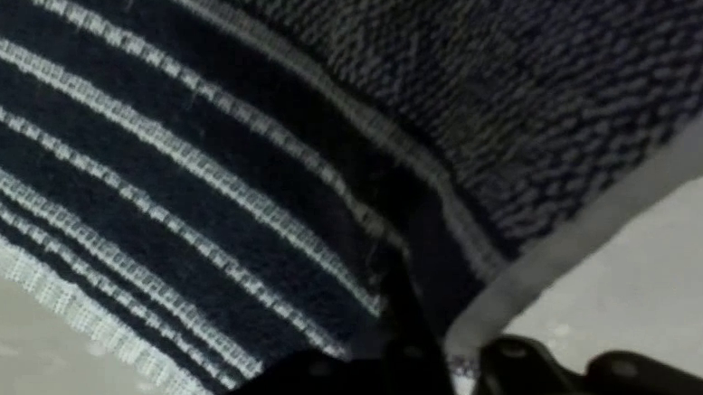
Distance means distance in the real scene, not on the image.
<question>Let me check the distance from the point at (119, 16) to the point at (148, 90). Tell me briefly.</question>
<answer>Somewhere around 24 mm.</answer>
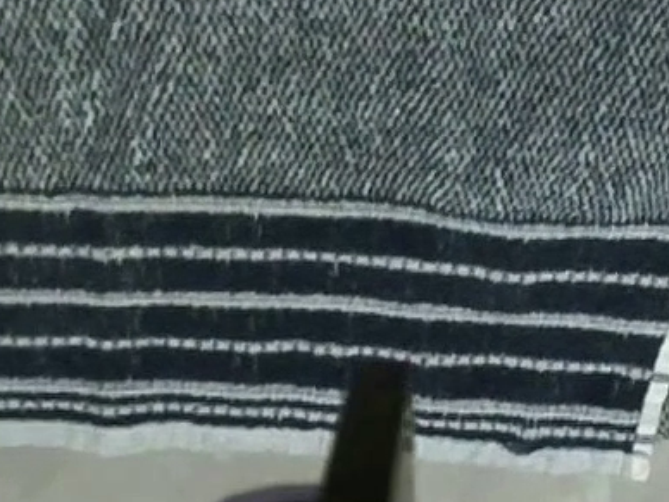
<question>Let me check the distance from the point at (218, 9) to the point at (128, 269). Tell me briefly.</question>
<answer>Somewhere around 104 mm.</answer>
